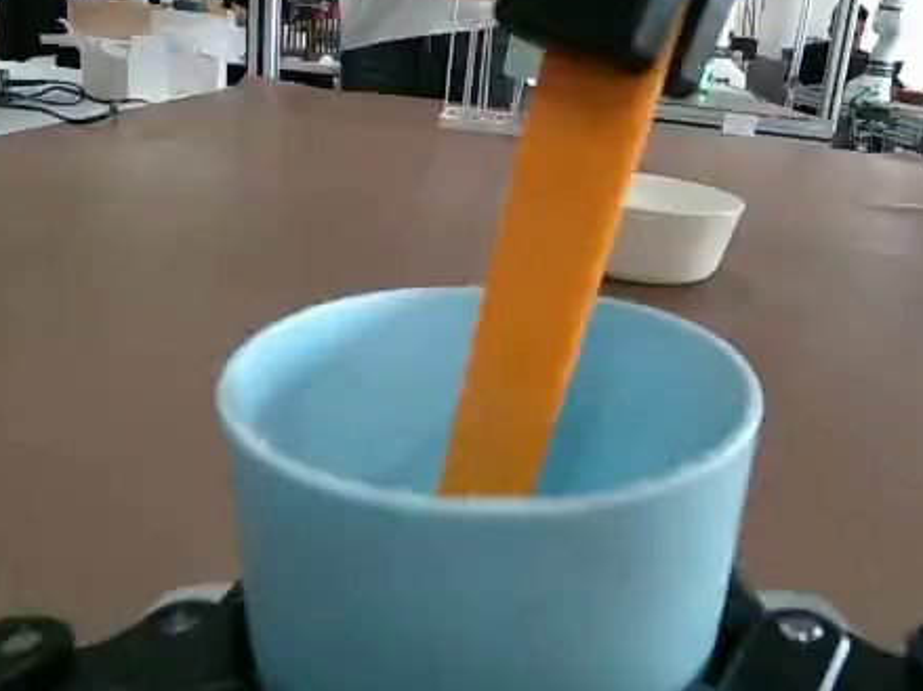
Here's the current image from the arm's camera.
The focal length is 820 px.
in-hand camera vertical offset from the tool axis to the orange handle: 5.5 centimeters up.
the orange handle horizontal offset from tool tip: 0.9 centimeters to the right.
